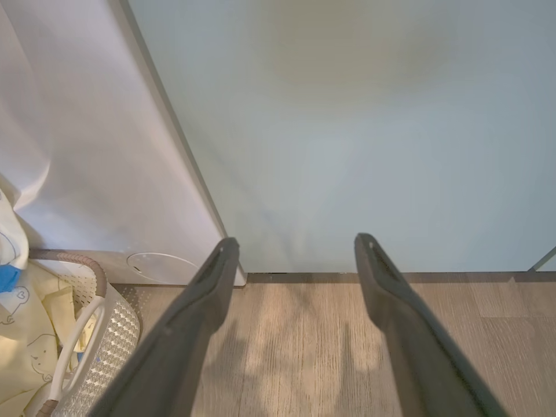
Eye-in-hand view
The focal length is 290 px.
| depth to the white washing machine located at [73, 145] | 25 cm |
| deeper of the spot at [443, 168] and the spot at [301, 353] | the spot at [301, 353] |
| the spot at [7, 126] to the white washing machine located at [73, 145] dist | 8 cm |
